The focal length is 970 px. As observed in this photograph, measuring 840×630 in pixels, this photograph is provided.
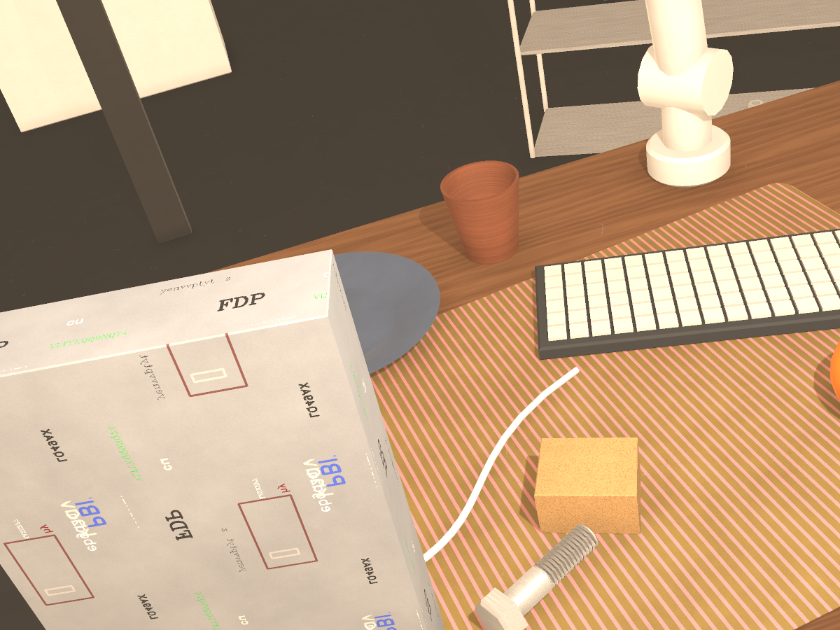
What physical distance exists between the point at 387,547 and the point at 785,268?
0.507m

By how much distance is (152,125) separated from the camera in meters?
3.130

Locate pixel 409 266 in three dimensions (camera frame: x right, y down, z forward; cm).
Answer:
(-1.0, -4.9, 98.5)

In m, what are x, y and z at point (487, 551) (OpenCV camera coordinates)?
(0.048, 0.169, 0.698)

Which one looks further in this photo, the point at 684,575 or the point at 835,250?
the point at 835,250

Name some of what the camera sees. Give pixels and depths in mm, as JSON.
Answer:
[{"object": "box", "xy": [589, 485], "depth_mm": 675}, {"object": "keyboard", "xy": [689, 295], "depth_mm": 858}]

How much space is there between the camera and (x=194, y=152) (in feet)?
9.515

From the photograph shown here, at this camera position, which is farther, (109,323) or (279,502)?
(279,502)

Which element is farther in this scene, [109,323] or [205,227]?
[205,227]

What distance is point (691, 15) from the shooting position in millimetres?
928

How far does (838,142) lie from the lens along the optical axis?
3.429 feet

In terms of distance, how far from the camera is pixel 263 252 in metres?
2.351

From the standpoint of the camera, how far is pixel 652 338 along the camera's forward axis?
2.721 feet

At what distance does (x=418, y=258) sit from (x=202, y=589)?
21.35 inches

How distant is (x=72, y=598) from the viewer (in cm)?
54.1

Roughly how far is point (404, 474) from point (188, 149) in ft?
7.678

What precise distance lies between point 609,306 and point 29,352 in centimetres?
54.6

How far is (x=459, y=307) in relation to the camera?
0.940 meters
